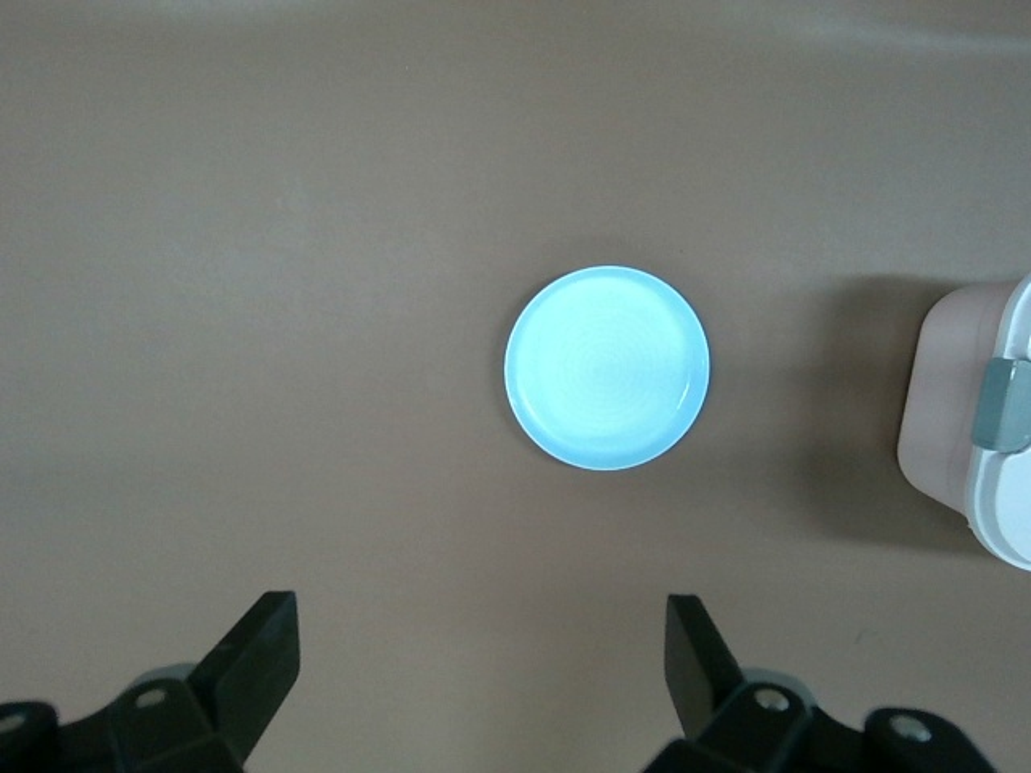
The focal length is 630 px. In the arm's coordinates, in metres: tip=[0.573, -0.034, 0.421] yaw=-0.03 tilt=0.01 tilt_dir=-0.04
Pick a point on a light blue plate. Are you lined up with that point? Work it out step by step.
Light blue plate: pixel (606, 358)
Going straight down, the gripper lands at: (506, 419)
Error right in the image ≈ 0.093 m
Error up in the image ≈ 0.056 m
Image right, in the arm's axes = (cos(yaw), sin(yaw)) = (cos(-0.03), sin(-0.03)) = (1.000, -0.030)
Image up, in the arm's axes = (-sin(yaw), cos(yaw)) = (0.030, 1.000)
Move = error right × image right + error up × image up = 0.093 × (1.000, -0.030) + 0.056 × (0.030, 1.000) = (0.095, 0.053) m
Target = tip + move = (0.573, -0.034) + (0.095, 0.053) = (0.668, 0.019) m
Distance to move = √(0.095² + 0.053²) = 0.109 m
Lined up (within 0.02 m)? 0.109 ≥ 0.02, so no
